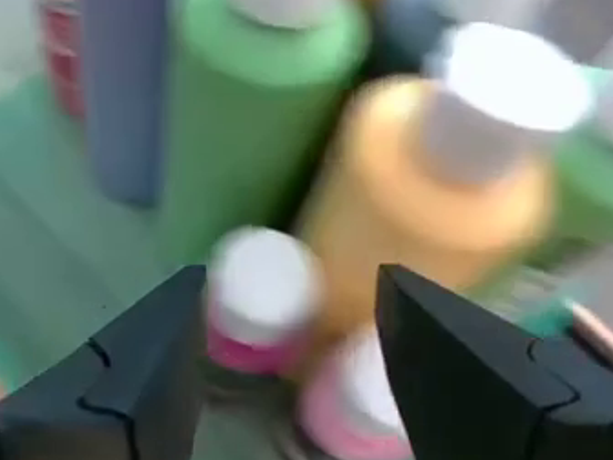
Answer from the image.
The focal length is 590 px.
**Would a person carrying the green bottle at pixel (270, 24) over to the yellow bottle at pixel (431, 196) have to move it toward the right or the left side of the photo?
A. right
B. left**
A.

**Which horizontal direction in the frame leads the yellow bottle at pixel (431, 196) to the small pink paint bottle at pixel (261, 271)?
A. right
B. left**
B.

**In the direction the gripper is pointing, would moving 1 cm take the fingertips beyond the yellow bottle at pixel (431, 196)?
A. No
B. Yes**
A.

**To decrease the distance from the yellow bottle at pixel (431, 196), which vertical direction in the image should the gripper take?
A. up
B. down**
A.

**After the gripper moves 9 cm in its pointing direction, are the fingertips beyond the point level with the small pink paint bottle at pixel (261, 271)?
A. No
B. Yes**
B.

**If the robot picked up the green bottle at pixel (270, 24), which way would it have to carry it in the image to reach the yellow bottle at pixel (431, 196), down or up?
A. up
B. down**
B.

